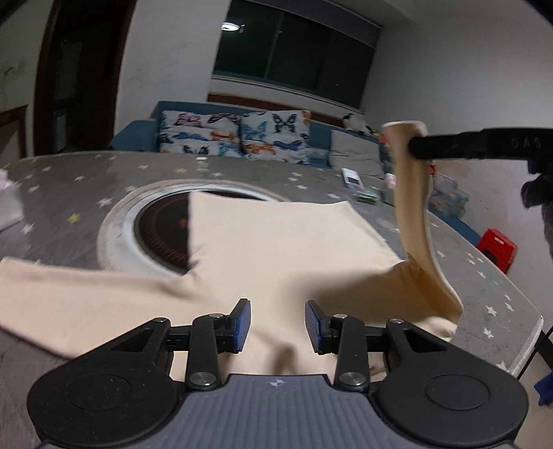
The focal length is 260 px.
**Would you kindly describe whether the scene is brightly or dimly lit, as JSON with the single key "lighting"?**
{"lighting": "bright"}

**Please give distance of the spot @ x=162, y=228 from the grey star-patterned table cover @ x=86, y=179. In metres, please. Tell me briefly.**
roughly 0.233 m

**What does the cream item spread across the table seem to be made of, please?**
Soft fabric

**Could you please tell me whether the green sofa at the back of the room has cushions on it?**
The sofa is actually blue rather than green, and it does have patterned cushions on it.

